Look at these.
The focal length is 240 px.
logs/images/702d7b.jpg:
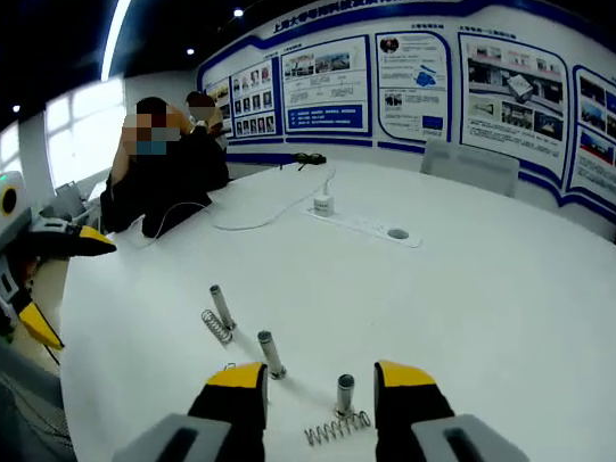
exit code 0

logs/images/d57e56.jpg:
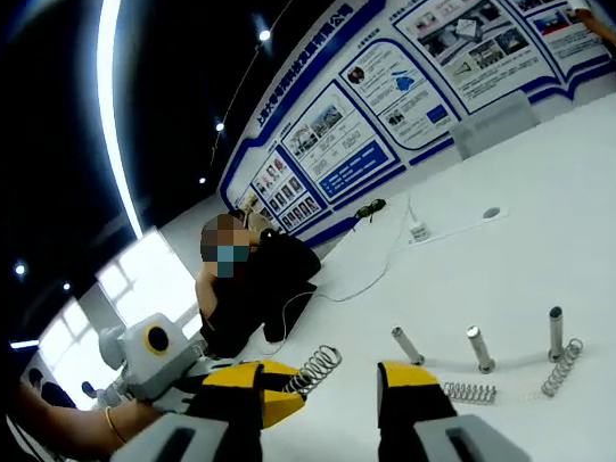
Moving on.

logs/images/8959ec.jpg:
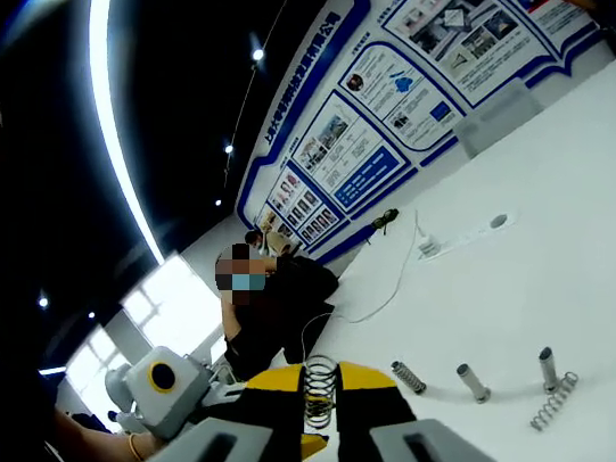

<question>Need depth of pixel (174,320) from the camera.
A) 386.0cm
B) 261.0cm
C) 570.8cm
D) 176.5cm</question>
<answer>A</answer>
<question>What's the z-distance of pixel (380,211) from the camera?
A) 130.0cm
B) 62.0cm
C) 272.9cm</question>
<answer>C</answer>
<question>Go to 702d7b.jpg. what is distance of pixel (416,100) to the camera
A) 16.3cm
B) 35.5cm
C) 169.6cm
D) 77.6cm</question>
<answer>C</answer>
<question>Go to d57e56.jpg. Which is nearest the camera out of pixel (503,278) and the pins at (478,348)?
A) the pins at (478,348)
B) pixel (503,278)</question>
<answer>A</answer>
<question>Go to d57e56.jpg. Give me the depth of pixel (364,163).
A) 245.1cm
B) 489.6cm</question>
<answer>A</answer>
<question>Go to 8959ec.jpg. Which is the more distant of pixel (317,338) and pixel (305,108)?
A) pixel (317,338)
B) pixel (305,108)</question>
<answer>B</answer>
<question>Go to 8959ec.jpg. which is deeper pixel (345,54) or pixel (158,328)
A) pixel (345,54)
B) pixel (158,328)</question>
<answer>B</answer>
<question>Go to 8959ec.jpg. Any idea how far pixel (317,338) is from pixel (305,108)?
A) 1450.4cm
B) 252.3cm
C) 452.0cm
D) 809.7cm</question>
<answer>B</answer>
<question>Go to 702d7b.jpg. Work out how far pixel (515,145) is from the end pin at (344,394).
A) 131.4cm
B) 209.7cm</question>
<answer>B</answer>
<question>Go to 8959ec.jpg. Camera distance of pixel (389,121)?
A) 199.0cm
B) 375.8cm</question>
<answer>A</answer>
